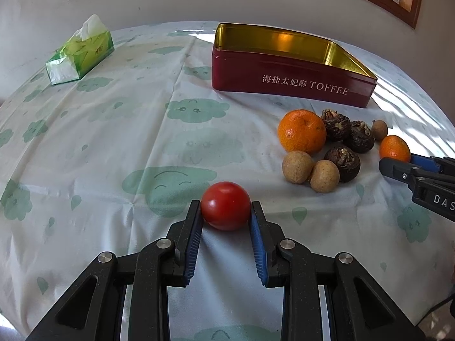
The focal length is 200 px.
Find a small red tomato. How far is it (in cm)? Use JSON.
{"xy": [225, 205], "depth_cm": 10.3}
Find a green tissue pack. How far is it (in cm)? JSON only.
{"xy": [80, 51], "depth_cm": 24.4}
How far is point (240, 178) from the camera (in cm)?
14.7
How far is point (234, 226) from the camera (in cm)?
10.7
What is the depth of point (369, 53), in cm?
49.3
